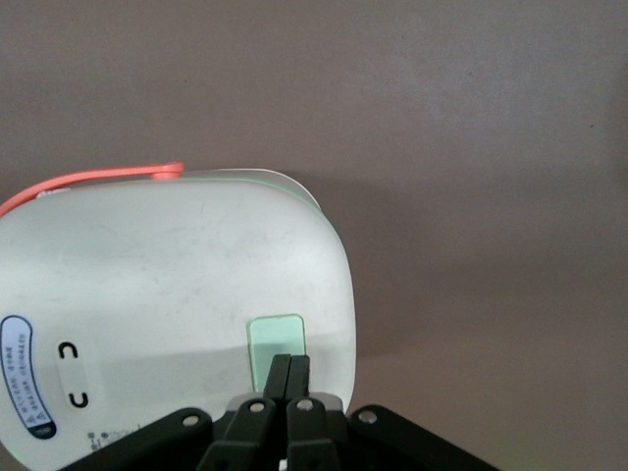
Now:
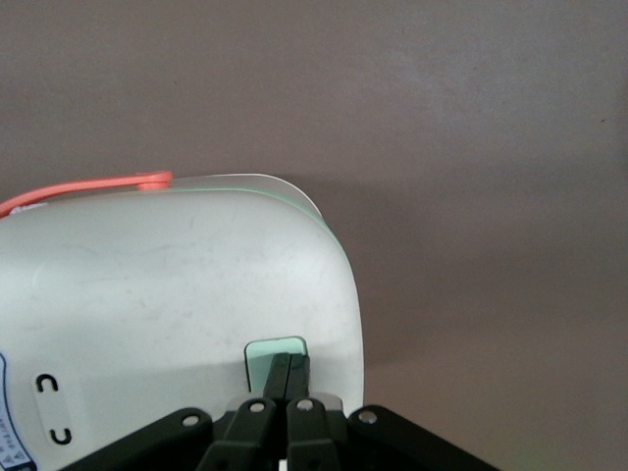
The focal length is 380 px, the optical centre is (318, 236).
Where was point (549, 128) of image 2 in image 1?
[541, 131]
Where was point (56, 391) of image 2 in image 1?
[76, 358]
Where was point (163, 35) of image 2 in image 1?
[175, 36]
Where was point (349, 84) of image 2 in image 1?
[350, 86]
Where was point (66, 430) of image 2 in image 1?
[83, 394]
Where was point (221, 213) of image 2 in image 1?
[228, 199]
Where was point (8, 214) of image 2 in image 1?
[34, 197]
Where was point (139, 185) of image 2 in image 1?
[153, 175]
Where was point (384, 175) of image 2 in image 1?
[381, 173]
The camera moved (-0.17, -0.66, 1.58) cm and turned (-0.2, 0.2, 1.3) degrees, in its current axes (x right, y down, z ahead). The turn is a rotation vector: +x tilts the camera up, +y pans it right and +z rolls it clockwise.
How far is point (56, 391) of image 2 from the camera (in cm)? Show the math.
Same point in image 1: (76, 358)
Lens distortion: small
Corrected for the turn = (76, 358) rotated by (0.2, -0.2, -1.3) degrees = (77, 362)
Disparity in y = 362 − 391 = -29 px
Pixels from centre = 362 − 236 = 126 px
Depth = (focal length × move down − pixels from centre × move ahead) / disparity = (380 × (-0.66) − 126 × 1.58) / (-29) = (-250.8 − 199.08) / (-29) = -449.88 / (-29) = 15.5 cm
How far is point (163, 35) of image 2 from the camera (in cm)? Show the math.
Same point in image 1: (175, 36)
Lens distortion: small
Corrected for the turn = (175, 36) rotated by (0.2, -0.2, -1.3) degrees = (169, 37)
Disparity in x = 169 − 163 = 6 px, too small to triangulate
Depth by eye ≈ 28.8 cm
